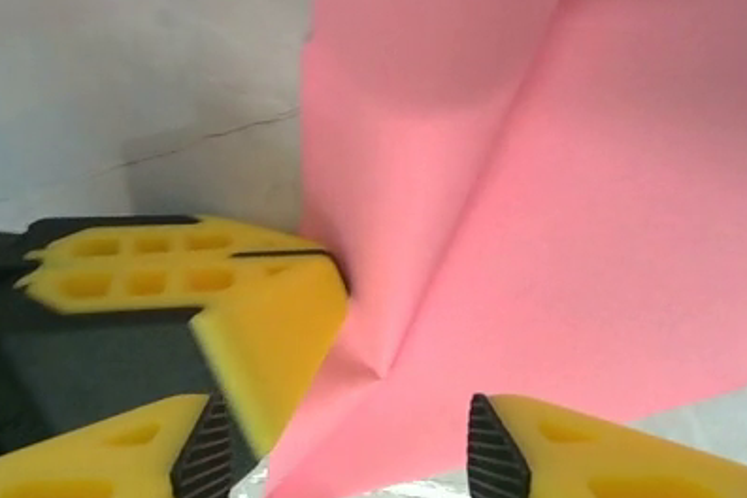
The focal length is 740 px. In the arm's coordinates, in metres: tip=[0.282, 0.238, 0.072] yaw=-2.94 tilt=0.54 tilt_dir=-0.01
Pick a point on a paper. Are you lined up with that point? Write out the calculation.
Paper: at (602, 257)
Spot straight below the gripper: (513, 231)
Gap right in the image ≈ 0.017 m
Gap up in the image ≈ -0.001 m
Image right, in the arm's axes = (cos(yaw), sin(yaw)) = (cos(-2.94), sin(-2.94)) = (-0.980, -0.200)
Image up, in the arm's axes = (-sin(yaw), cos(yaw)) = (0.200, -0.980)
Move = gap right × image right + gap up × image up = 0.017 × (-0.980, -0.200) + (-0.001) × (0.200, -0.980) = (-0.017, -0.002) m
Target = tip + move = (0.282, 0.238) + (-0.017, -0.002) = (0.265, 0.236) m
Length of the move = √((-0.017)² + (-0.002)²) = 0.017 m
Lined up (within 0.02 m)? 0.017 < 0.02, so yes
